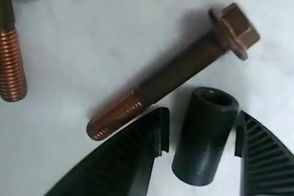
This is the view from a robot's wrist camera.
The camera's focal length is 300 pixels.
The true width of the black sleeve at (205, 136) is 0.019 metres.
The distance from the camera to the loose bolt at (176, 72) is 0.116 metres.
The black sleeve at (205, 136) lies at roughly 0.119 metres from the camera.
